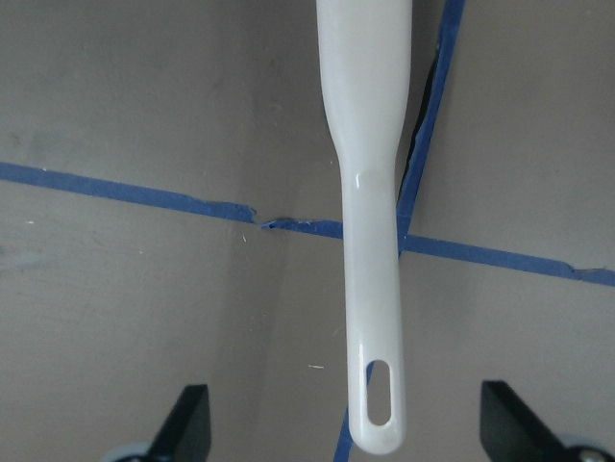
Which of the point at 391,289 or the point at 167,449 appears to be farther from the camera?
the point at 391,289

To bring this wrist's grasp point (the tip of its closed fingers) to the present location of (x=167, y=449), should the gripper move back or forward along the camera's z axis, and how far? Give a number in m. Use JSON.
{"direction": "back", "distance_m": 0.050}

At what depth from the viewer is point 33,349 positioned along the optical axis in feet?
0.89

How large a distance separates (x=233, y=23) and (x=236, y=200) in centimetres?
9.2

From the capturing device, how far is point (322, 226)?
25.4 centimetres

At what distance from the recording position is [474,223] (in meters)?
0.26

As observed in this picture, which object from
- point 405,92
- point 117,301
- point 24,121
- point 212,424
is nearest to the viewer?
point 405,92

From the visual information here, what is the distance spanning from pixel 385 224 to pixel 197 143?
0.12 meters

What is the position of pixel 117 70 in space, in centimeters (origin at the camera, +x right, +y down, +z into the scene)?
(-10.1, -8.2, 23.0)

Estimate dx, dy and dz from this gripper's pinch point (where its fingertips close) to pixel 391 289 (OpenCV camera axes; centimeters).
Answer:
(2.2, -3.4, 2.7)

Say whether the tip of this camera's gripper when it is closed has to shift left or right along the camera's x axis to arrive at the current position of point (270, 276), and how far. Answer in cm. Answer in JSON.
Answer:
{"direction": "left", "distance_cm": 3.6}

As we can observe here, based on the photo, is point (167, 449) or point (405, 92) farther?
point (405, 92)

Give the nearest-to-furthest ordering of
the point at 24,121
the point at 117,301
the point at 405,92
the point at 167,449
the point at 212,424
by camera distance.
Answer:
the point at 167,449 < the point at 405,92 < the point at 24,121 < the point at 117,301 < the point at 212,424

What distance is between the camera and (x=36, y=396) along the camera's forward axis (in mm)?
281

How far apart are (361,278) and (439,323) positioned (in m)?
0.11

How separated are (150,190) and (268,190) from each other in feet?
0.21

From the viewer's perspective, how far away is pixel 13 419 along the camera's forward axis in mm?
286

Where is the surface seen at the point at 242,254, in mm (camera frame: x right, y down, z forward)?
(-41, 15, 258)

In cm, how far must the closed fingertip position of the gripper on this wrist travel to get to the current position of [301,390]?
13.3

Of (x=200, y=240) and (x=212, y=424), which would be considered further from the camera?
(x=212, y=424)

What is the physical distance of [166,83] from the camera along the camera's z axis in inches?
9.14

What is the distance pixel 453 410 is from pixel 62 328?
25.1 cm

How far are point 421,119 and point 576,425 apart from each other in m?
0.23

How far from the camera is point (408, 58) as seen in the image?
183mm

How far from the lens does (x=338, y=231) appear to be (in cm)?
25.5

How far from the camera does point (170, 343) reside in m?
0.27

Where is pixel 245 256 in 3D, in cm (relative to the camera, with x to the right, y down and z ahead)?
(-3.9, 1.7, 25.9)
